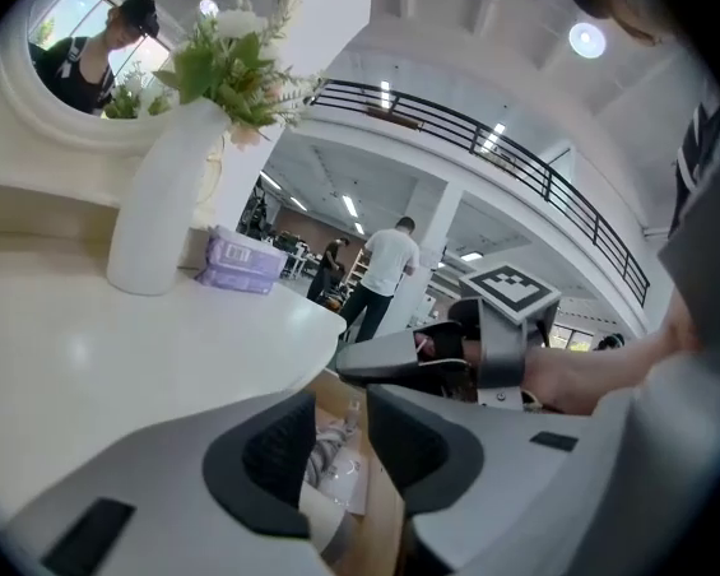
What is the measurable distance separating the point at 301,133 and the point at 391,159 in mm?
1346

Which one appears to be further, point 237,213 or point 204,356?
point 237,213

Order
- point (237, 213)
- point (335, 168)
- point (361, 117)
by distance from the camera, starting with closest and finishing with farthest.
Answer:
point (237, 213)
point (361, 117)
point (335, 168)

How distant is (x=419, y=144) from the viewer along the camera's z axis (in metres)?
2.023

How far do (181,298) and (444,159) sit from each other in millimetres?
2777

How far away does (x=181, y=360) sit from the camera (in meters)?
0.116

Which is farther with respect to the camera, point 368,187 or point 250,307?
point 368,187

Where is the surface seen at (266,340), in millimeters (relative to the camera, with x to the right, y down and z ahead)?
(-116, 67, 221)

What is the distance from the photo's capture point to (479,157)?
225.9cm

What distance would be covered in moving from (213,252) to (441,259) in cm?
219.8

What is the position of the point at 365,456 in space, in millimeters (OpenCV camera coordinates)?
(15, 287, 267)

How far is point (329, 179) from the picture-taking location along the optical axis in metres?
3.849

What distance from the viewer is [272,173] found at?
13.258 ft

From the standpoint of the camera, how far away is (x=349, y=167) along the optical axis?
10.161ft

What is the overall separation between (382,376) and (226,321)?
0.664 feet

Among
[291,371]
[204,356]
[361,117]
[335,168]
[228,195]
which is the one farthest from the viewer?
[335,168]

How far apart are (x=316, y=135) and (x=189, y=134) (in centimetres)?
284.9

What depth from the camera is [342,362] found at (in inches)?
5.00

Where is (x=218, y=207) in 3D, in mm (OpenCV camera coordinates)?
(-363, -213, 400)

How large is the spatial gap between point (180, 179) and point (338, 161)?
3.570 m

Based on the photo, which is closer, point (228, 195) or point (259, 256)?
point (259, 256)

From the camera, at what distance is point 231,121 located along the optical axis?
154 mm

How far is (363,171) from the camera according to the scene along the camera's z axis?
3.043 meters
